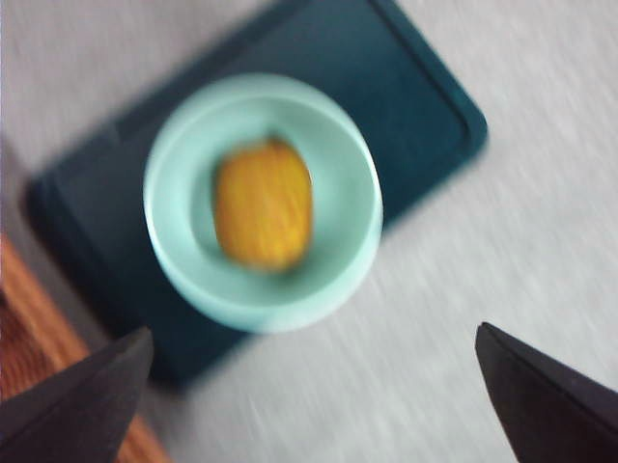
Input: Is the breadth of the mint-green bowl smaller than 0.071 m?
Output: No.
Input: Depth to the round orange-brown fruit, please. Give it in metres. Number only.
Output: 0.240
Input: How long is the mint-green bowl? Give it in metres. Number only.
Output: 0.173
